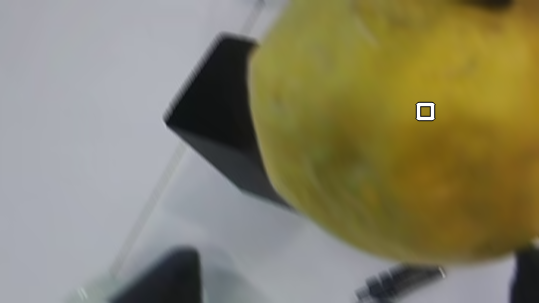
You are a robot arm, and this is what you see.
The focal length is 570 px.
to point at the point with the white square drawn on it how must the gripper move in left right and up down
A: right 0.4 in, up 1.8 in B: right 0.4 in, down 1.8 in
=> A
